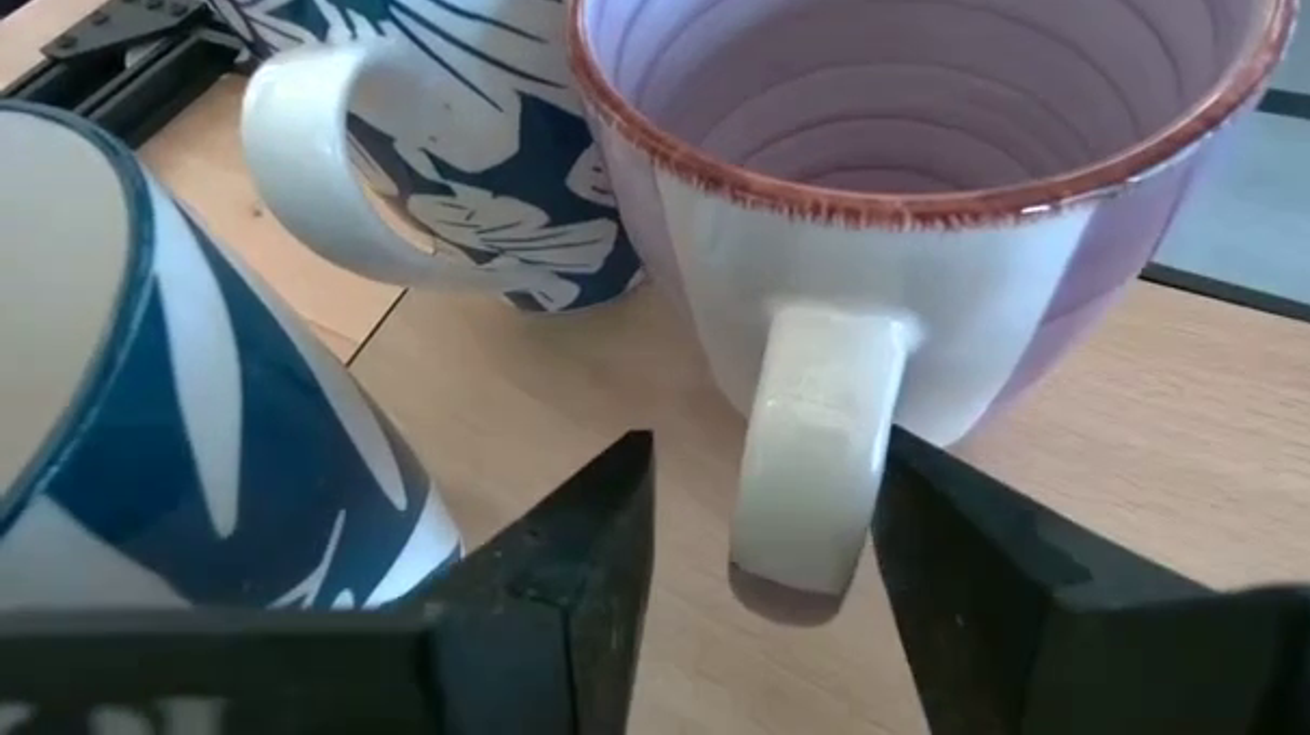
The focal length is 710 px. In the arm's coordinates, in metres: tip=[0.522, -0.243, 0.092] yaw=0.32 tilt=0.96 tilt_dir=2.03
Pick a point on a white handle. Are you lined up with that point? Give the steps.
White handle: pixel (837, 349)
Where the gripper would land if lowered straight down: (760, 465)
Gap right in the image ~ 0.013 m
Gap up in the image ~ 0.000 m
Image right, in the arm's axes = (cos(yaw), sin(yaw)) = (cos(0.32), sin(0.32)) = (0.949, 0.315)
Image up, in the arm's axes = (-sin(yaw), cos(yaw)) = (-0.315, 0.949)
Move = gap right * image right + gap up * image up = 0.013 * (0.949, 0.315) + 0.000 * (-0.315, 0.949) = (0.012, 0.004) m
Target = tip + move = (0.522, -0.243) + (0.012, 0.004) = (0.534, -0.239) m
Length of the move = sqrt(0.012**2 + 0.004**2) = 0.013 m
Lined up (within 0.02 m)? 0.013 < 0.02, so yes
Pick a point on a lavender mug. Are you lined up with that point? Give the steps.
Lavender mug: pixel (904, 130)
Where the gripper would land if lowered straight down: (760, 465)
Gap right in the image ~ 0.033 m
Gap up in the image ~ 0.068 m
Image right, in the arm's axes = (cos(yaw), sin(yaw)) = (cos(0.32), sin(0.32)) = (0.949, 0.315)
Image up, in the arm's axes = (-sin(yaw), cos(yaw)) = (-0.315, 0.949)
Move = gap right * image right + gap up * image up = 0.033 * (0.949, 0.315) + 0.068 * (-0.315, 0.949) = (0.010, 0.075) m
Target = tip + move = (0.522, -0.243) + (0.010, 0.075) = (0.532, -0.168) m
Length of the move = sqrt(0.010**2 + 0.075**2) = 0.076 m
Lined up (within 0.02 m)? 0.076 >= 0.02, so no
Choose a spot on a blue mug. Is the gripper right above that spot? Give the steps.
Blue mug: pixel (212, 483)
Where the gripper would land if lowered straight down: (760, 465)
Gap right in the image ~ -0.058 m
Gap up in the image ~ -0.014 m
Image right, in the arm's axes = (cos(yaw), sin(yaw)) = (cos(0.32), sin(0.32)) = (0.949, 0.315)
Image up, in the arm's axes = (-sin(yaw), cos(yaw)) = (-0.315, 0.949)
Move = gap right * image right + gap up * image up = -0.058 * (0.949, 0.315) + (-0.014) * (-0.315, 0.949) = (-0.051, -0.032) m
Target = tip + move = (0.522, -0.243) + (-0.051, -0.032) = (0.471, -0.275) m
Length of the move = sqrt((-0.051)**2 + (-0.032)**2) = 0.060 m
Lined up (within 0.02 m)? 0.060 >= 0.02, so no
